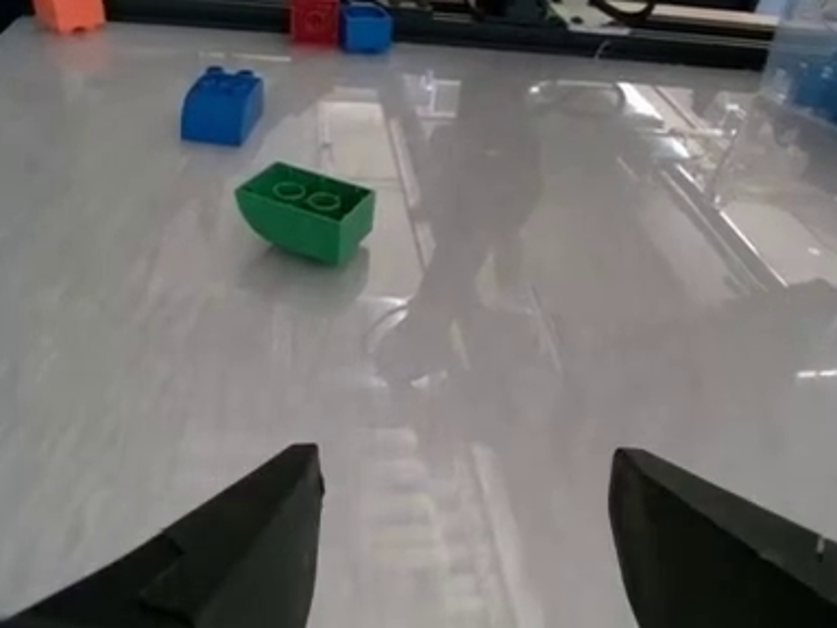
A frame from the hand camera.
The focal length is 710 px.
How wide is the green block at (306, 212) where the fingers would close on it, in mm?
~36 mm
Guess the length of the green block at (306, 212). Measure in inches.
~2.1 in
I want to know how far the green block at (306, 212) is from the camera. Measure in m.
~0.274 m
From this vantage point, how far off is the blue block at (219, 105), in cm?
~35.2 cm
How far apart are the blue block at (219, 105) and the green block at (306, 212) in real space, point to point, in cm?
~11.7 cm
